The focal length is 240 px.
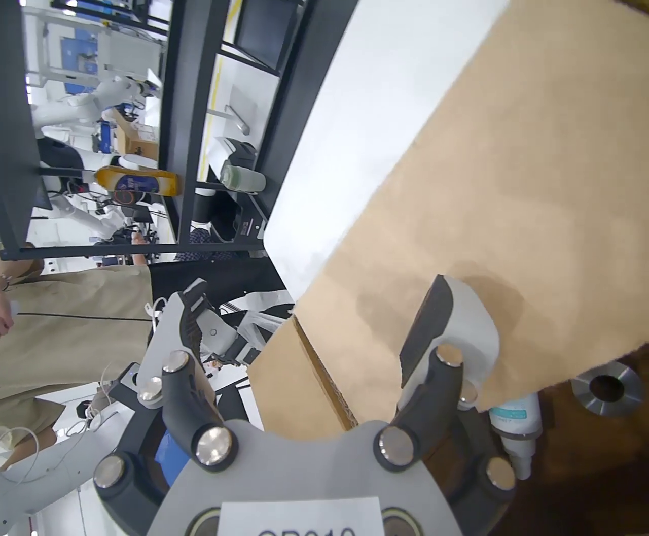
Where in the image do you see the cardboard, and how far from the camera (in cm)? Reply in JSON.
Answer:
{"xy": [507, 177], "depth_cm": 9.5}

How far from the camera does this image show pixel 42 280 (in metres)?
0.619

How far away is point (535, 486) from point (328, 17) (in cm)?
102.3

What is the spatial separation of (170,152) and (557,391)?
0.932m

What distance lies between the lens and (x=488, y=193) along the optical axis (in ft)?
0.331

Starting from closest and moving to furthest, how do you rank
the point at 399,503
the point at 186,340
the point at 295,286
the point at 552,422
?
the point at 399,503 → the point at 186,340 → the point at 552,422 → the point at 295,286

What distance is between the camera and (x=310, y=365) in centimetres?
20.8

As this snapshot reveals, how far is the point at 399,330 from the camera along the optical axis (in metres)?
0.144

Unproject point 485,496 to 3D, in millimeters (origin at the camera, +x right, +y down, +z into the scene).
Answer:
(47, 60, 64)

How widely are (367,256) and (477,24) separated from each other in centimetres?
28.8

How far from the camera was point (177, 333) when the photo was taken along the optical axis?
8.9cm

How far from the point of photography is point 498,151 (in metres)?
0.096

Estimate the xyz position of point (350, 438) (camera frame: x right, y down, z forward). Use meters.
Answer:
(0.010, 0.045, 0.068)

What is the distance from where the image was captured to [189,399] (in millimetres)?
71

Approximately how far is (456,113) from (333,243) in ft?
0.999

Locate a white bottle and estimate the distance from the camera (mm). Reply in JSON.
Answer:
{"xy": [513, 412], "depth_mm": 195}

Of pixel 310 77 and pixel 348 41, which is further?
pixel 310 77

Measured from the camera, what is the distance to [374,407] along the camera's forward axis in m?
0.166

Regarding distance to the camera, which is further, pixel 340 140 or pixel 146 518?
pixel 340 140
